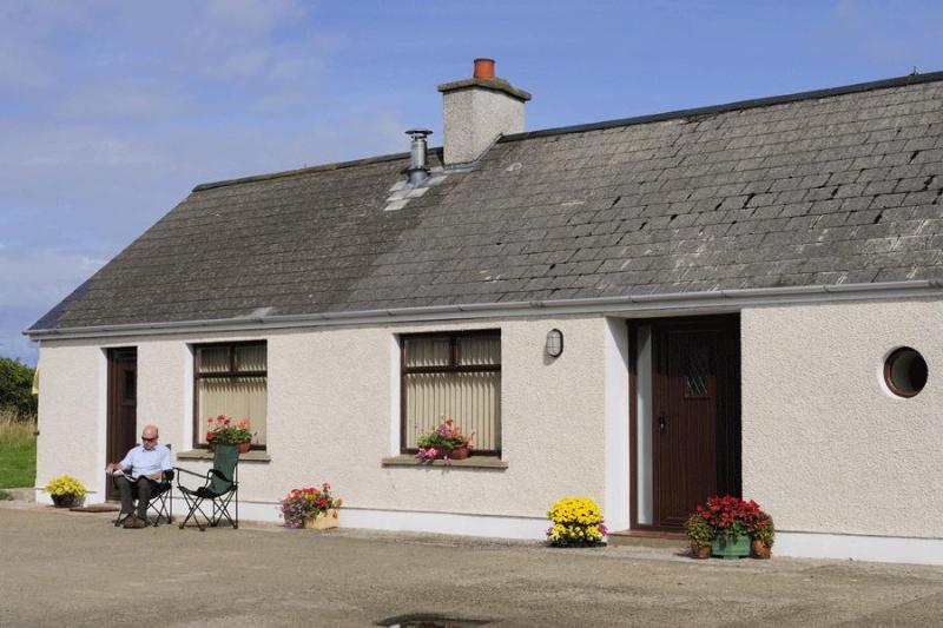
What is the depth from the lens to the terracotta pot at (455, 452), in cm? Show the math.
Opposite edges: (446, 453), (470, 453)
True span parallel to the image plane ≈ 28.0 cm
Span in pixels = 470 - 446 = 24 px
Focal length ≈ 1350 px
Depth = focal length · true span / span in pixels = 1350 · 28.0 / 24 = 1575.0 cm
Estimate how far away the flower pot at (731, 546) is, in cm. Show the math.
Opposite edges: (711, 546), (751, 546)
True span parallel to the image plane ≈ 36.8 cm
Span in pixels = 751 - 711 = 40 px
Depth = focal length · true span / span in pixels = 1350 · 36.8 / 40 = 1242.0 cm
